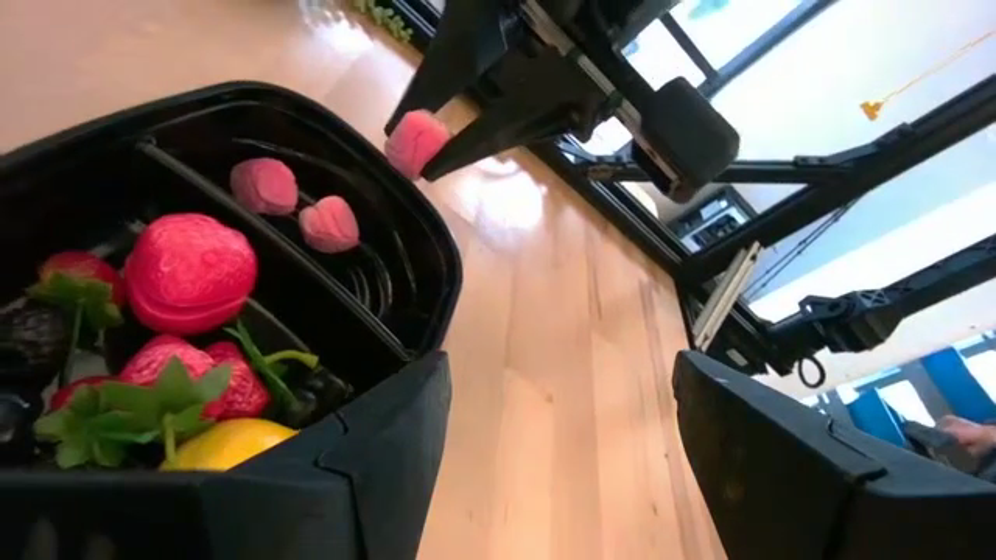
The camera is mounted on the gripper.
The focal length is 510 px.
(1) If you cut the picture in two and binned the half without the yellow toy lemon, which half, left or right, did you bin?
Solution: right
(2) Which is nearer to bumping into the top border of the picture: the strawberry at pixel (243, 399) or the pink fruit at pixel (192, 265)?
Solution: the pink fruit
